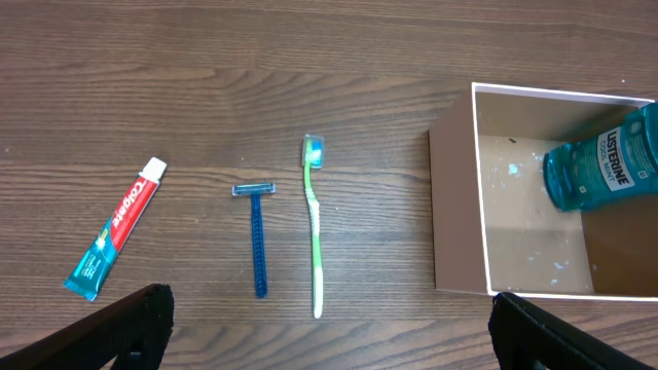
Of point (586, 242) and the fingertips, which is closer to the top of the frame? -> point (586, 242)
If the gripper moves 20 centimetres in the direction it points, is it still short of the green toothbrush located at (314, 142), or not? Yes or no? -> yes
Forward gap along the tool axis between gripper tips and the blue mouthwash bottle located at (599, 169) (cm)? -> around 23.0 centimetres
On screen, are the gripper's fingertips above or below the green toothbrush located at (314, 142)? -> below
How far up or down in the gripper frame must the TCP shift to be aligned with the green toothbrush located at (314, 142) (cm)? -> down: 4.7 centimetres
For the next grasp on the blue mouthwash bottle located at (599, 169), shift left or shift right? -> right
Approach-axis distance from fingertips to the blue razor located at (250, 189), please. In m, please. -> around 0.234 metres
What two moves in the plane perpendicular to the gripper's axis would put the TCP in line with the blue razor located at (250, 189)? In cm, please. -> left: 8.1 centimetres; down: 8.1 centimetres
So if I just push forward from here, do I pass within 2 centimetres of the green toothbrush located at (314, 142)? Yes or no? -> no
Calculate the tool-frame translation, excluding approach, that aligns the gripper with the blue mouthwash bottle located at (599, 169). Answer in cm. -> right: 26.6 centimetres; down: 5.6 centimetres
